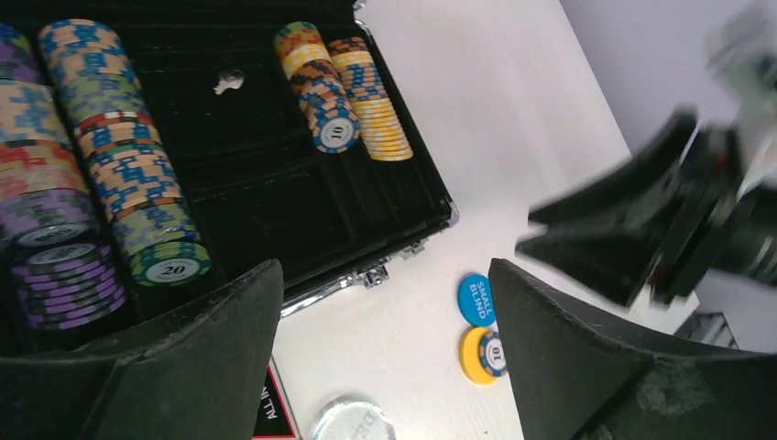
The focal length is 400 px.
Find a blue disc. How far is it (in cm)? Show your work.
Position in the image: (476, 304)
Edges: (471, 275), (479, 326)
Size in the image = √((479 - 471)² + (326 - 275)²) = 52 px
Physical size ≈ 4.7 cm
Depth = focal length · physical size / size in the image = 400 · 4.7 / 52 = 36.2 cm
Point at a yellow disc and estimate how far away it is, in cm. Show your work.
Position in the image: (476, 373)
Edges: (472, 328), (480, 383)
Size in the image = √((480 - 472)² + (383 - 328)²) = 56 px
Physical size ≈ 4.8 cm
Depth = focal length · physical size / size in the image = 400 · 4.8 / 56 = 34.3 cm
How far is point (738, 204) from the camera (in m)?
0.19
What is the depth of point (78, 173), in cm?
20.7
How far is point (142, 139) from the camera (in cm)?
21.9
